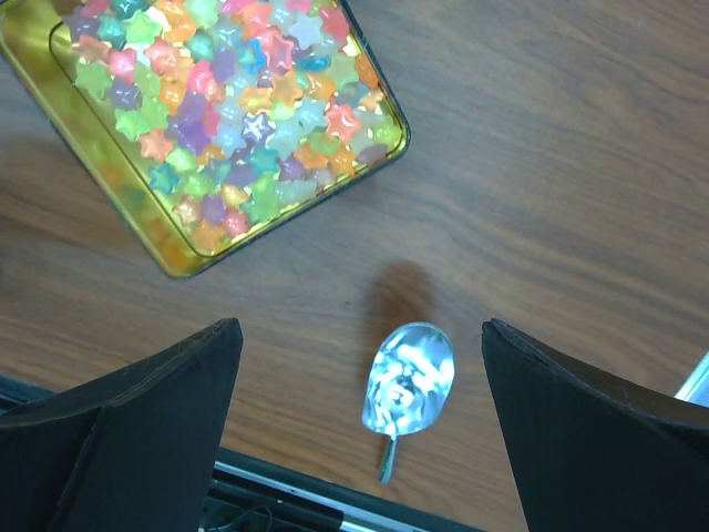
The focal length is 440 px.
Ignoring the half of the frame that the part of the gold tin at 222,111 is in, which half remains to look at, right or left?
right
To drag the gold tin at 222,111 toward the middle of the image, which side of it do you hold, right or left?
right
